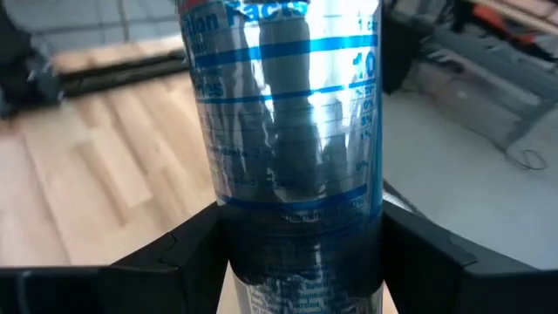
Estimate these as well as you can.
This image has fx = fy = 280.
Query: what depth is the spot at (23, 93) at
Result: 53 centimeters.
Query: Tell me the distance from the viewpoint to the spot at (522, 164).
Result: 223 centimeters.
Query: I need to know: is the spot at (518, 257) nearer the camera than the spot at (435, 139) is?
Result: Yep.
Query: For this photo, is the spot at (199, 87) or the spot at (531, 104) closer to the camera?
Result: The spot at (199, 87).
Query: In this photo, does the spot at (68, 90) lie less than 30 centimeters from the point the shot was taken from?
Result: Nope.
